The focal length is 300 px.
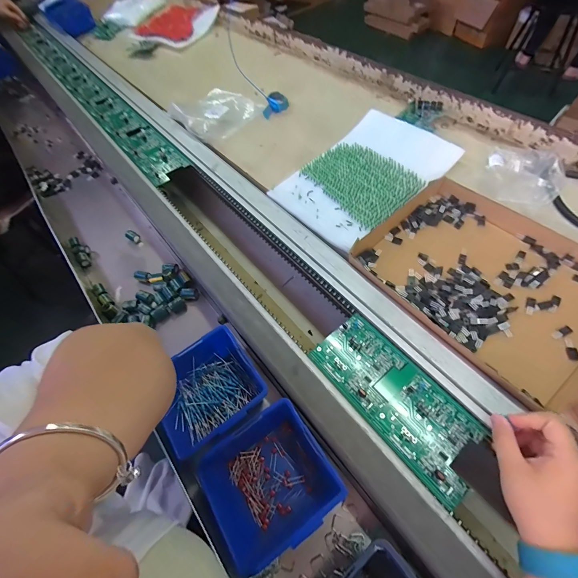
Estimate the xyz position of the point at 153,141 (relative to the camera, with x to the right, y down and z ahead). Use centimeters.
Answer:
(-33.3, -36.4, 73.1)

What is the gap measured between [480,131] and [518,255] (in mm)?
315

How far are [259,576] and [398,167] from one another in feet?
2.082

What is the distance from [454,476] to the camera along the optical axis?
1.043ft

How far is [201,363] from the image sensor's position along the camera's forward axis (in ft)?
1.427

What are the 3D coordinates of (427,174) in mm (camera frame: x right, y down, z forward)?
(253, -209, 541)

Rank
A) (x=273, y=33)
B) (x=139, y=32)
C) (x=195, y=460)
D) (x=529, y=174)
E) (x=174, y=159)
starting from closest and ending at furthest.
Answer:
(x=195, y=460) → (x=529, y=174) → (x=174, y=159) → (x=273, y=33) → (x=139, y=32)

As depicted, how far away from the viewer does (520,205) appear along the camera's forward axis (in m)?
0.471

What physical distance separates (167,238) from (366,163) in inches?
16.03

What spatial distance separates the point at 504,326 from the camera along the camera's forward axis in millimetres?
394

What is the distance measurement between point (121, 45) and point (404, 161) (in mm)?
1237

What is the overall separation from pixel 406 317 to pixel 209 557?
336 mm

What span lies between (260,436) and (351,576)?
0.167 m

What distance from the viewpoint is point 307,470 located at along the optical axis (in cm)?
36.9

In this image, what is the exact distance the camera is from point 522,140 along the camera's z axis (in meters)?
0.555

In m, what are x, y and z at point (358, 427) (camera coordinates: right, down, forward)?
(0.079, 0.159, 0.341)

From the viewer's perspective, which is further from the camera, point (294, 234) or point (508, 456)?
point (294, 234)

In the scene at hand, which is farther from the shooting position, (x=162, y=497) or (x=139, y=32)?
(x=139, y=32)

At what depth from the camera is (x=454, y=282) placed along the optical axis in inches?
17.01

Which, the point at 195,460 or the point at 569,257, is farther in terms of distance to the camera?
the point at 569,257

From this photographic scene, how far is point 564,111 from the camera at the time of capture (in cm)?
143.8

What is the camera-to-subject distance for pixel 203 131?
68.8 centimetres

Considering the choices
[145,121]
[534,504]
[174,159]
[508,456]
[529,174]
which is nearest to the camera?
[534,504]
